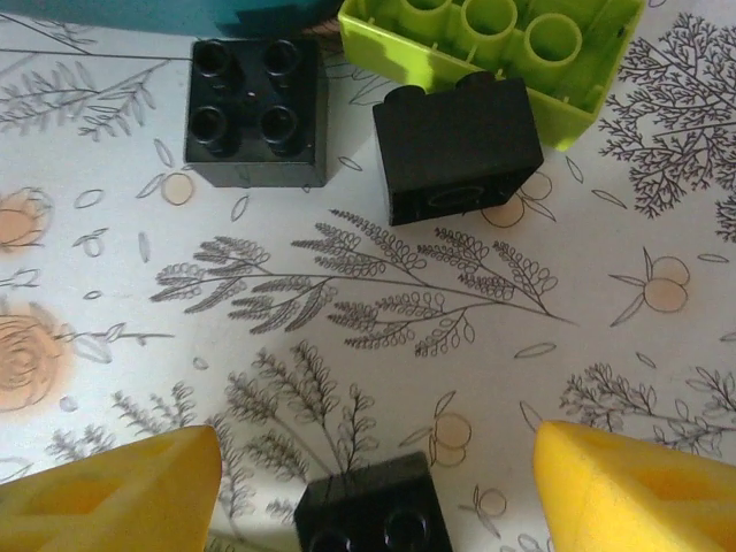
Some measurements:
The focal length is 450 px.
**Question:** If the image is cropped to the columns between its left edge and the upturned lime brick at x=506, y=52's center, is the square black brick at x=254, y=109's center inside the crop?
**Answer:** Yes

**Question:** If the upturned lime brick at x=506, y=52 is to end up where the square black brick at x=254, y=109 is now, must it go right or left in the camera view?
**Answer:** Left

